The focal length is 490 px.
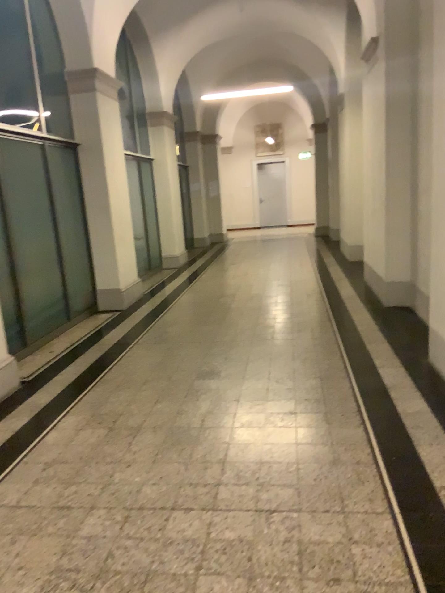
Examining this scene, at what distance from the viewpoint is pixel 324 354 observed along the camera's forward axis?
169 inches

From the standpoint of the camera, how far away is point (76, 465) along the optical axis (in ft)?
9.12

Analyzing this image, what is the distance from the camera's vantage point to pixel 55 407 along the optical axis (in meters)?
3.57

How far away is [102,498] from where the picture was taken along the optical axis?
8.09ft

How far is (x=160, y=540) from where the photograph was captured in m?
2.13

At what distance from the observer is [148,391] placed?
148 inches

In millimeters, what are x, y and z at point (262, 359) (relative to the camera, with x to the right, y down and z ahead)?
(353, 603, 4285)

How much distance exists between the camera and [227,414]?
129 inches

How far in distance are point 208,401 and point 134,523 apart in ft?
4.33

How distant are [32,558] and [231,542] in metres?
0.85

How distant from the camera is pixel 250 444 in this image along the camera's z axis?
2863 millimetres

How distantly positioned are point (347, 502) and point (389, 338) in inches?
98.0

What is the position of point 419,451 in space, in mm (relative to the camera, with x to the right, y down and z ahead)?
(1061, 867, 2629)

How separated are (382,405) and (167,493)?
157cm

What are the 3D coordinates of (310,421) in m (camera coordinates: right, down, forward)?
(0.56, 0.83, 3.10)

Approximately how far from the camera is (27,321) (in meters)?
4.77

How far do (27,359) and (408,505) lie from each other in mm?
3417

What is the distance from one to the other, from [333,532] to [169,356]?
104 inches
